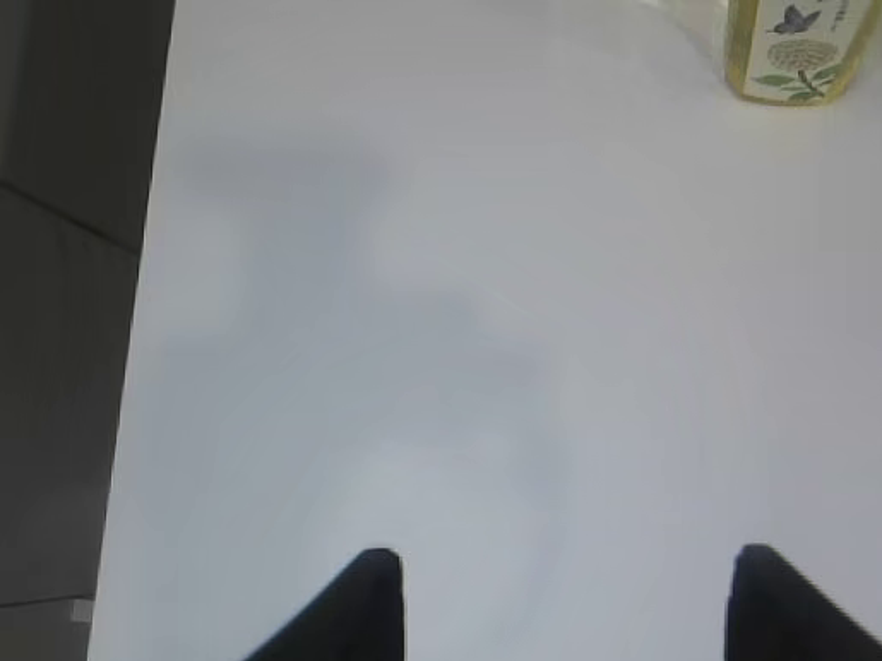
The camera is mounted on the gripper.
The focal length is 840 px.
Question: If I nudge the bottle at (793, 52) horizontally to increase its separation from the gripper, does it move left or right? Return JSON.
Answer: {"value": "right"}

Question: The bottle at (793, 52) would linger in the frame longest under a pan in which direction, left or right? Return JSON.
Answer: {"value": "right"}

